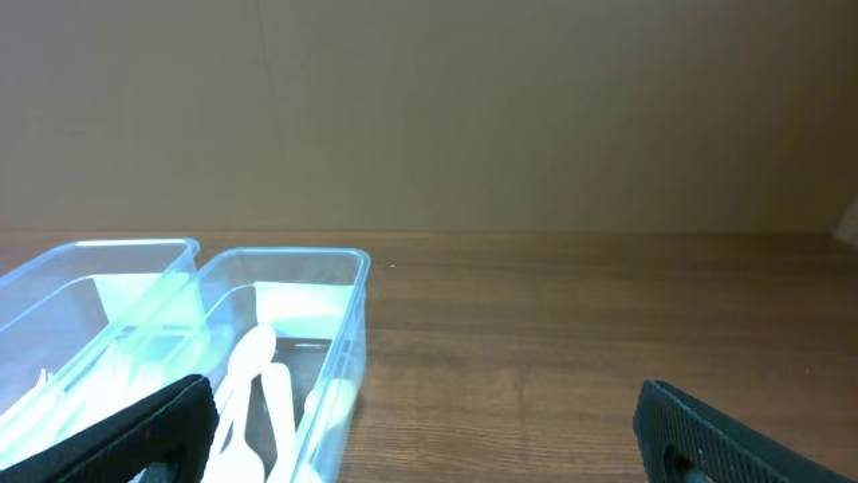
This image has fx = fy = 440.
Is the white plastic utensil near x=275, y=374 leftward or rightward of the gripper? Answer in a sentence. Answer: Compared with the jaws, the white plastic utensil near x=275, y=374 is off to the left.
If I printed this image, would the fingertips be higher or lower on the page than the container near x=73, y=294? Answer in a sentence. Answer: The fingertips are lower in the image.
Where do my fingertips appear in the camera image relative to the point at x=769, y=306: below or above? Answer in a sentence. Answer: The fingertips appear below the point at x=769, y=306 in the camera image.
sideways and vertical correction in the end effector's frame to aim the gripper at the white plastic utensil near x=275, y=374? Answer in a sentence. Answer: Move the gripper 12.1 cm to the left and 17.0 cm down.
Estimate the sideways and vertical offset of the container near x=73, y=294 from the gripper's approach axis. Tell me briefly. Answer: Move 31.8 cm to the left and 13.4 cm down.
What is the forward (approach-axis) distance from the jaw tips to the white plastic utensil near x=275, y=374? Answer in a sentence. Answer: Counting only the direction the gripper points, the white plastic utensil near x=275, y=374 is ahead of the jaw tips by 19.7 cm.
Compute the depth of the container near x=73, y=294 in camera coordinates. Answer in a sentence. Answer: The camera is separated from the container near x=73, y=294 by 38.7 cm.
